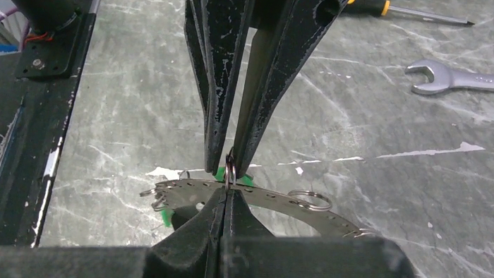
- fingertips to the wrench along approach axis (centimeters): 18.7
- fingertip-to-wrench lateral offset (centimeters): 22.2 to the right
